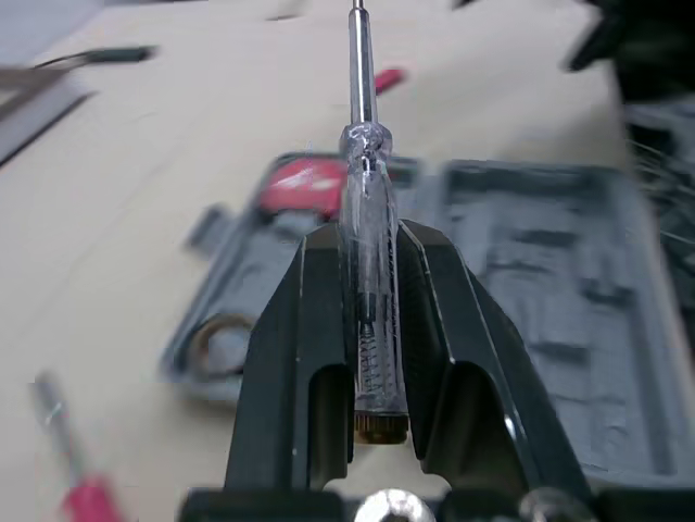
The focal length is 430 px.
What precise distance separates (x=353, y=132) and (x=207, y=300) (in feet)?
0.65

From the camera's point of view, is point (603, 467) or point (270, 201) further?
point (270, 201)

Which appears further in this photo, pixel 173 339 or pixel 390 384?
pixel 173 339

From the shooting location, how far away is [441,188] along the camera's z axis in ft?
1.02

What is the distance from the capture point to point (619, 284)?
243 millimetres

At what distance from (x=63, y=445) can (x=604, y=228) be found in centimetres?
35.5

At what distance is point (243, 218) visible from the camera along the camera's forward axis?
12.30 inches

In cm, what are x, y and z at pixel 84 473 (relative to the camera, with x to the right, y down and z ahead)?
(-14.4, 11.6, 22.9)

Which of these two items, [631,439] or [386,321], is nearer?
[386,321]

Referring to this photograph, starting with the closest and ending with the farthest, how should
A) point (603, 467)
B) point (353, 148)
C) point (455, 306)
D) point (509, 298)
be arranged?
point (455, 306) → point (353, 148) → point (603, 467) → point (509, 298)

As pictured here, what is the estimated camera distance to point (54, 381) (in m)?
0.28

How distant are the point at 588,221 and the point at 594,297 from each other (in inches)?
2.46

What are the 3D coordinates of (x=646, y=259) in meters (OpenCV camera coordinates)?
(0.179, -0.001, 0.252)

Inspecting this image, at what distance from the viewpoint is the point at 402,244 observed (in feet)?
0.28

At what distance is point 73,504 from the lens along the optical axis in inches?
8.56

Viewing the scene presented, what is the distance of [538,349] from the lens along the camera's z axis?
222 millimetres

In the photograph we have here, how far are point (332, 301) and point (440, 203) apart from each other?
0.25 m

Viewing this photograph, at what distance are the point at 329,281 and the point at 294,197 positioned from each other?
0.25 metres

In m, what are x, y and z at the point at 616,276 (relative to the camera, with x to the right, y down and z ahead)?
(0.158, 0.010, 0.247)

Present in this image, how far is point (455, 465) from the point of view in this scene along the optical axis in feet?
0.21

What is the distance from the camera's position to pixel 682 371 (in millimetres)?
197

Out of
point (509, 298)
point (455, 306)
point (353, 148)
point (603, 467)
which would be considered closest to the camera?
point (455, 306)
